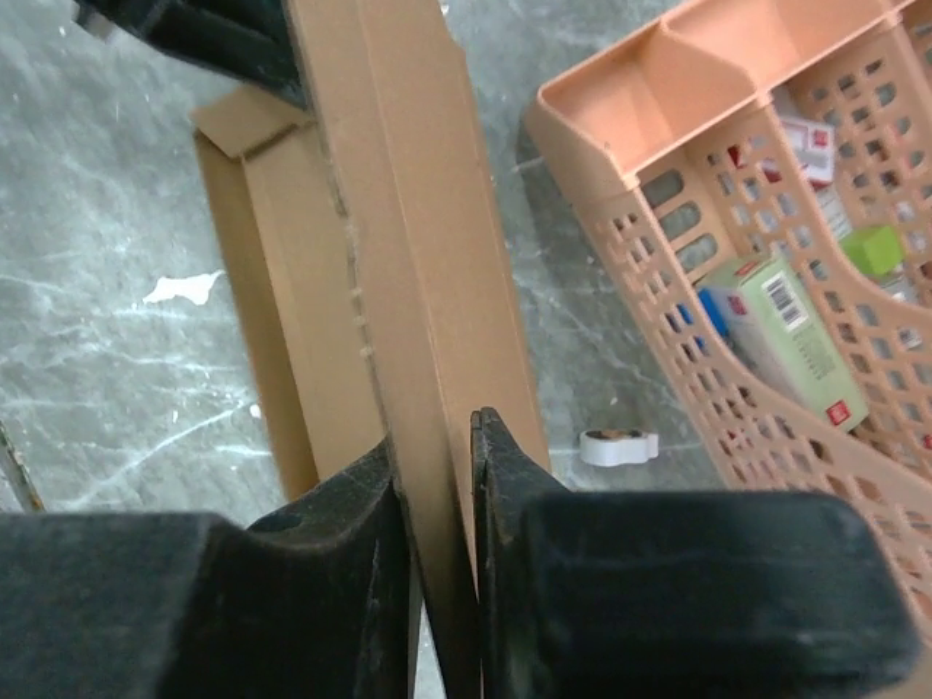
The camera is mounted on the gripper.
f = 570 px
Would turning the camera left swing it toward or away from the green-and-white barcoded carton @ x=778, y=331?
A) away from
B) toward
A
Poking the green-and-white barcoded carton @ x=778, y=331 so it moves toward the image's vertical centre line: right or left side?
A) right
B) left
A
